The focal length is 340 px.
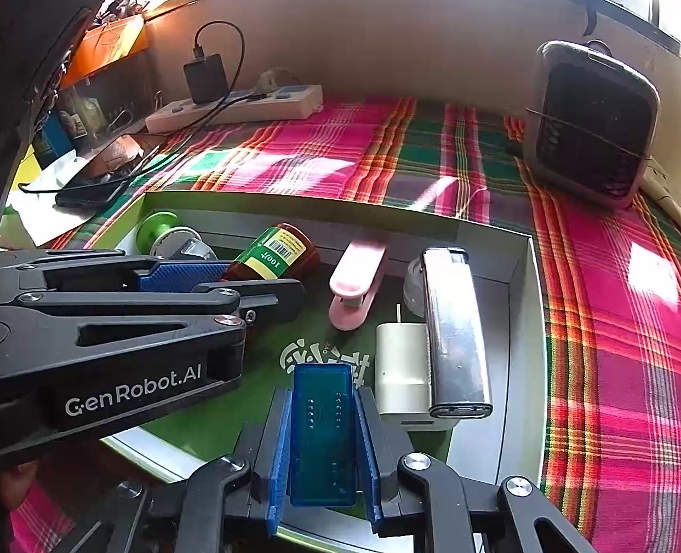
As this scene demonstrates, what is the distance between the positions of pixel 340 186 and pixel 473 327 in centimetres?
16.4

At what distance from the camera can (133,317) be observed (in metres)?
0.066

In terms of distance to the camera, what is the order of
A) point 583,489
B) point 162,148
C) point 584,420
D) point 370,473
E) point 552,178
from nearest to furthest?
point 370,473 < point 583,489 < point 584,420 < point 552,178 < point 162,148

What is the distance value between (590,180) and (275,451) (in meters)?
0.304

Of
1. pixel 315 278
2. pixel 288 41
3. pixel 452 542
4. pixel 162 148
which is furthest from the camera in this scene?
pixel 288 41

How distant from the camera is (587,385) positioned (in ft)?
0.425

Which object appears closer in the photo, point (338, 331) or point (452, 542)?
point (452, 542)

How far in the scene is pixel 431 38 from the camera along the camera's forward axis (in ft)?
1.159

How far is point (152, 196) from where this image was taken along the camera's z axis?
0.206m

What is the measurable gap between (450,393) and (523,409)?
0.036m

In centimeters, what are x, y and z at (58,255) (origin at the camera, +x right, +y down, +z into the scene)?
(-11.8, -1.3, 10.6)

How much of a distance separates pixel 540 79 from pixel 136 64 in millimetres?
636

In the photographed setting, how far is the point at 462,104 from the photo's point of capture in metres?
0.400

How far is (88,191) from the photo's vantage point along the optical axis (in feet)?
0.872

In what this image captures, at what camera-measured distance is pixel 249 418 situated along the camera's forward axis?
0.424ft

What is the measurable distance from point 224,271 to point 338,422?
0.277ft

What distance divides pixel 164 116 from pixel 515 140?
456mm

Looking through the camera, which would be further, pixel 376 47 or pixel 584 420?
pixel 376 47

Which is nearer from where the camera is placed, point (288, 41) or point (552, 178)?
point (552, 178)

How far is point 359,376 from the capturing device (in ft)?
0.463

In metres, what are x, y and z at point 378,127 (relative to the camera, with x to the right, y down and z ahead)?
(0.042, -0.162, 0.338)

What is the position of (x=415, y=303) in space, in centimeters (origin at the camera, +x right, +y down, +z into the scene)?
(3.5, 1.2, 15.4)

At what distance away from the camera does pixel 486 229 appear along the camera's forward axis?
0.154 meters
